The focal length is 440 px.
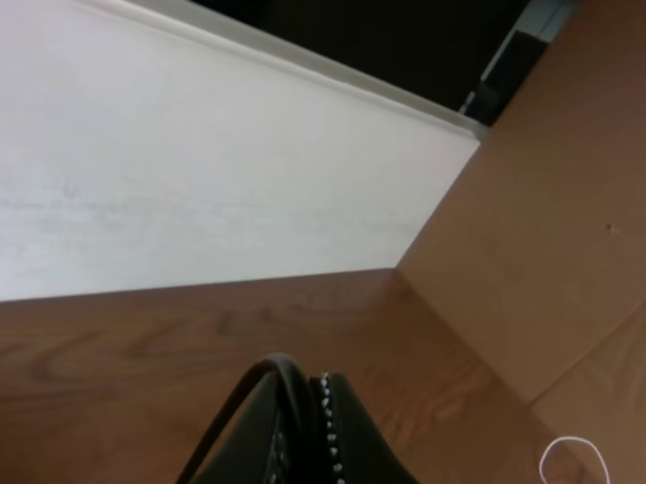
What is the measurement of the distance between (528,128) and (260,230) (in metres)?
0.568

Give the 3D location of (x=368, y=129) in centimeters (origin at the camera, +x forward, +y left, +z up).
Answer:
(68.7, -7.0, 17.6)

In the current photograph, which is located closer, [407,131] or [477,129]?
[407,131]

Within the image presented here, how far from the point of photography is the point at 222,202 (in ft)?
1.990

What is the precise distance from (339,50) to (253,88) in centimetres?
28.9

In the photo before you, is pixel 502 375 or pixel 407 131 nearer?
pixel 407 131

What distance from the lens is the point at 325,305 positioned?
818mm

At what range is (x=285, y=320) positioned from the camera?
28.66 inches

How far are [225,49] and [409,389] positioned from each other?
0.592 metres

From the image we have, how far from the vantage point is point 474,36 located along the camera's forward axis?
911 millimetres

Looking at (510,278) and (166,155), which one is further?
(510,278)

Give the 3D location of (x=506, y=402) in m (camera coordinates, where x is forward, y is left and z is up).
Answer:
(0.860, -0.356, -0.313)

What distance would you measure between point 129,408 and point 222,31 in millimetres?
425

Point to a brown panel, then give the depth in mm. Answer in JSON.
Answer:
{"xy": [600, 202], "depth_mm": 787}

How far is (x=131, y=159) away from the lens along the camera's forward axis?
48.1cm

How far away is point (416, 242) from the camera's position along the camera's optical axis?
3.441ft

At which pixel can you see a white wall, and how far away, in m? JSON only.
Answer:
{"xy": [141, 160], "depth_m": 0.490}

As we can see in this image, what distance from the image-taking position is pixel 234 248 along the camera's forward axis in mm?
686

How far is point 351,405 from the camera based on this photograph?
77mm

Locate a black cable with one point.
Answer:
[295,390]
